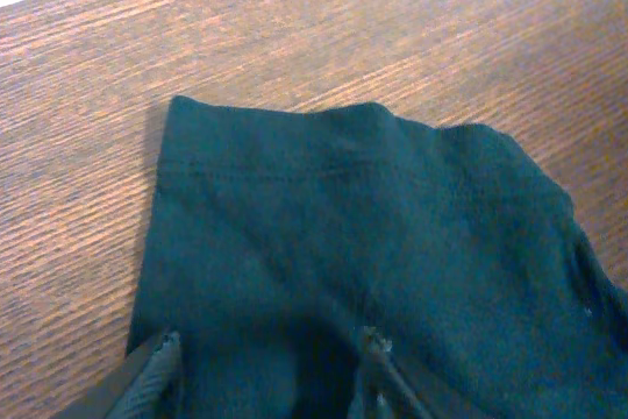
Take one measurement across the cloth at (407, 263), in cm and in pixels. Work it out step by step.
Physical size ≈ 13.2 cm
Opposite edges: (145, 255), (602, 270)
Size in the image = √((602 - 145)² + (270 - 255)²) = 457 px
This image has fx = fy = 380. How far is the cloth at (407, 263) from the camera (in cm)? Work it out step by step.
Depth = focal length · physical size / size in the image = 380 · 13.2 / 457 = 11.0 cm
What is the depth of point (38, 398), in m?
0.10
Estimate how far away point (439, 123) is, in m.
0.14
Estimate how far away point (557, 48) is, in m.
0.15
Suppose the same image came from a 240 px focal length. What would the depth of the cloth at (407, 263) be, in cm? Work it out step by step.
Depth = focal length · physical size / size in the image = 240 · 13.2 / 457 = 6.9 cm
